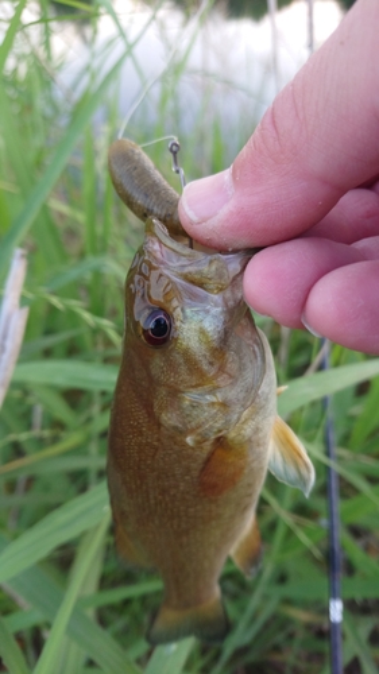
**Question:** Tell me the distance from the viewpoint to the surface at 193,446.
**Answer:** ~7 inches

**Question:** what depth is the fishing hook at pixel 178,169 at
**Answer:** ~6 inches

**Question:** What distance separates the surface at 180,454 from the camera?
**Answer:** ~7 inches

